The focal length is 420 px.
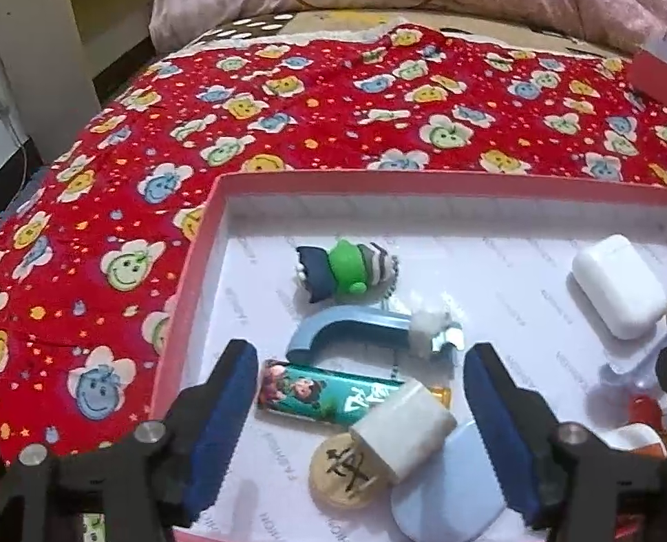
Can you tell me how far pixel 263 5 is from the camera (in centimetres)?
60.8

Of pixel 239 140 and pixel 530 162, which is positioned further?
pixel 239 140

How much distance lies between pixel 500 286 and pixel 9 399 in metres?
0.271

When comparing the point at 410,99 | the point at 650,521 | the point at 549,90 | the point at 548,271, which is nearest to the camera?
the point at 650,521

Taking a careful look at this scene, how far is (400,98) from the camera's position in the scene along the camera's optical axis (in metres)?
0.331

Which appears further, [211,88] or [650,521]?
[211,88]

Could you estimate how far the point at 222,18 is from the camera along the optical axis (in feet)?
2.034

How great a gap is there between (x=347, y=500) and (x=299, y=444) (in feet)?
0.107

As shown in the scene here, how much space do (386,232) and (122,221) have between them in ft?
0.547

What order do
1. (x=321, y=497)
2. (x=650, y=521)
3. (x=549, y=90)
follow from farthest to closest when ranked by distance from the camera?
1. (x=549, y=90)
2. (x=321, y=497)
3. (x=650, y=521)

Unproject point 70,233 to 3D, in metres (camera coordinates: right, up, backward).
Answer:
(-0.174, 0.021, -0.239)

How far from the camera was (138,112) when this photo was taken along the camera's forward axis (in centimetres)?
35.8

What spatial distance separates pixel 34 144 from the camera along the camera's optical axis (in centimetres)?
119.1

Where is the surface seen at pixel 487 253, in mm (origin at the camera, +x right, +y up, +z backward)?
(82, 8, -214)

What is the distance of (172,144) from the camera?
0.305m

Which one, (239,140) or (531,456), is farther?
(239,140)

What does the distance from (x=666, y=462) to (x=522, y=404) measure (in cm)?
3.7

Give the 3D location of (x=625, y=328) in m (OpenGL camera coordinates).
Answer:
(0.143, -0.031, -0.170)

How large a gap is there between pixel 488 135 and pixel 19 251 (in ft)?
1.165

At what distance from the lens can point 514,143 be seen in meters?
0.281

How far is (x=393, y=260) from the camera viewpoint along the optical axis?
0.202 metres

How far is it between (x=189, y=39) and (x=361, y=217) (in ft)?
2.107

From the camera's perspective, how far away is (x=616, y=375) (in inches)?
6.29
